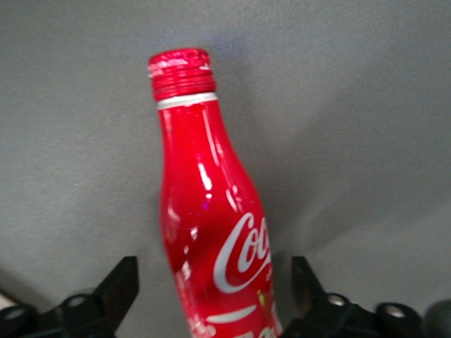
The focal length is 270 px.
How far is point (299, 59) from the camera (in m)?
0.138
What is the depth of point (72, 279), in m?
0.165
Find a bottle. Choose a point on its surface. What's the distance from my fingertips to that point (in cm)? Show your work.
Where the fingertips would meet: at (211, 262), depth ≈ 15.5 cm
Bottle: at (212, 216), depth ≈ 11.8 cm
Forward = object depth − fingertip depth = 11.8 − 15.5 = -3.7 cm
Right of the fingertips ≈ 0.3 cm
Down from the fingertips ≈ -3.3 cm
Distance = √(forward² + right² + down²) = √((-3.7)² + 0.3² + (-3.3)²) = 5.0 cm
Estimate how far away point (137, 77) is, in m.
0.138
